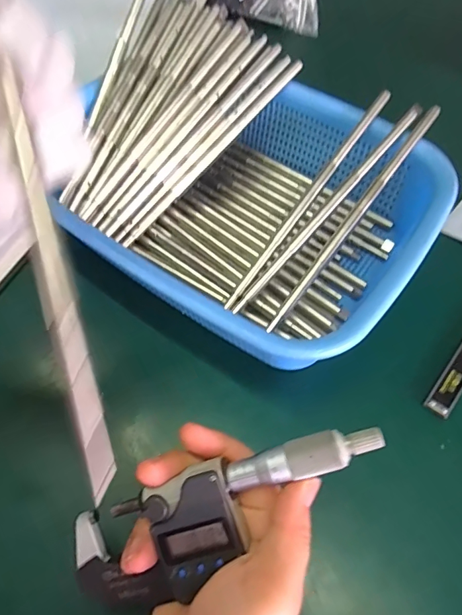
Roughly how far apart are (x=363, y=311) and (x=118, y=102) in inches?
9.86

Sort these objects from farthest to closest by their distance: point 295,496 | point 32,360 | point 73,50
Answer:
point 73,50 > point 32,360 > point 295,496

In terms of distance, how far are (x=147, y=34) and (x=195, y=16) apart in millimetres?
44

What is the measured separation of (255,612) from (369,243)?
270 millimetres

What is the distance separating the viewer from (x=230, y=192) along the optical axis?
1.279ft

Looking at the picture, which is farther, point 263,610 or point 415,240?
point 415,240

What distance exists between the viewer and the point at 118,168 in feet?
1.137

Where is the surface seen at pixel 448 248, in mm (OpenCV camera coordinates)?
(176, -47, 362)

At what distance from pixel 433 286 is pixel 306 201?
120 mm

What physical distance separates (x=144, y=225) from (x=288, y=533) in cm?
24.1

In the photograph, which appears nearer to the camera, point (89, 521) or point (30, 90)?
point (30, 90)

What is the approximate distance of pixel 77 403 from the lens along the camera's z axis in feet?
0.567

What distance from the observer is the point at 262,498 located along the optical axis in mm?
222

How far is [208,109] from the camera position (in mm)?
356

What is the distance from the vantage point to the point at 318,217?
0.312 meters

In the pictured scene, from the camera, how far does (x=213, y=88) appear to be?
0.358 m

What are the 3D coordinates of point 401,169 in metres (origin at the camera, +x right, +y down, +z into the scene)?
(0.129, -0.105, 0.338)

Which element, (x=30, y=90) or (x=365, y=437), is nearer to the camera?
(x=30, y=90)

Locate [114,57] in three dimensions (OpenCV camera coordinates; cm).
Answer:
(-9.4, -20.2, 36.1)

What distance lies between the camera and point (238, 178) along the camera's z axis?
400 millimetres

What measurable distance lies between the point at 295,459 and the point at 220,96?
0.936 feet

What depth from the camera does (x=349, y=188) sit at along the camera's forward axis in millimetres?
316

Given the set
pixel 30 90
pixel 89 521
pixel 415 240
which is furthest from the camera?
pixel 415 240
